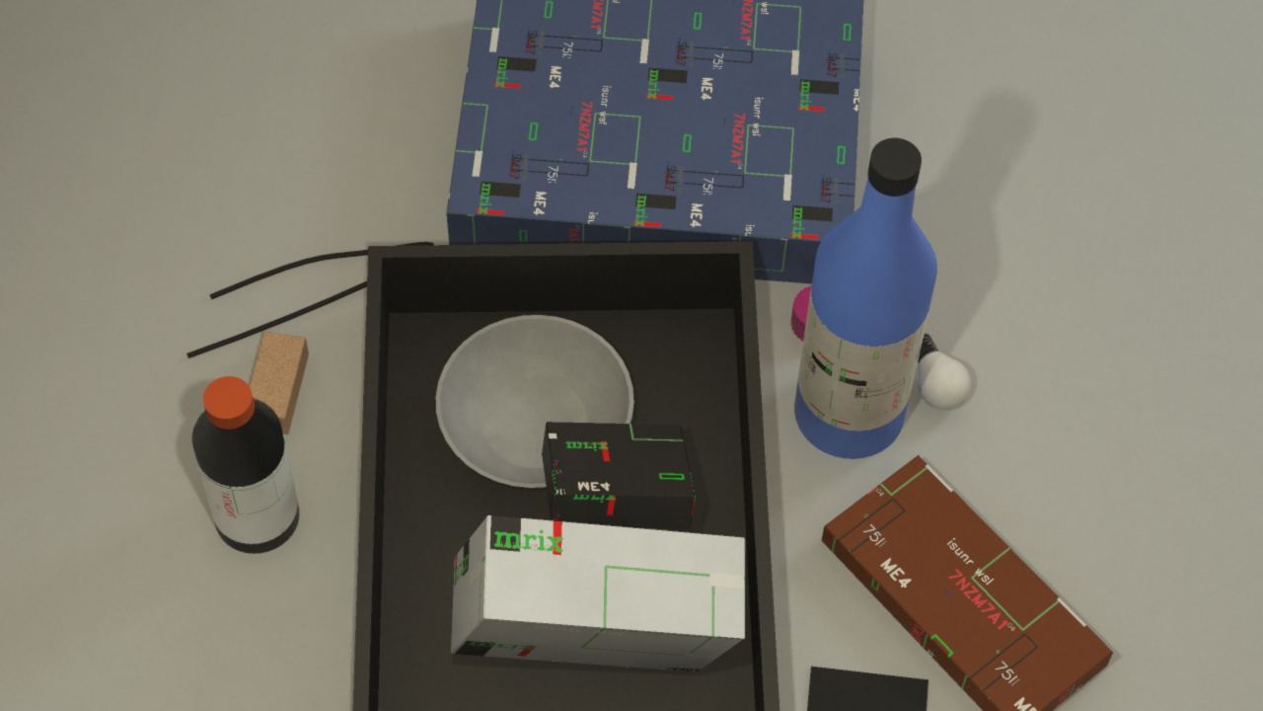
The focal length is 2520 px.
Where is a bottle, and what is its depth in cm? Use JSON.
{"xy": [867, 314], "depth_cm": 154.7}
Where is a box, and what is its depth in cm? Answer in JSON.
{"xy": [618, 475], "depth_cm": 159.1}
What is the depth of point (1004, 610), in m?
1.627
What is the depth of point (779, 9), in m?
1.829
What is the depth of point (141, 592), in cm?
164.9
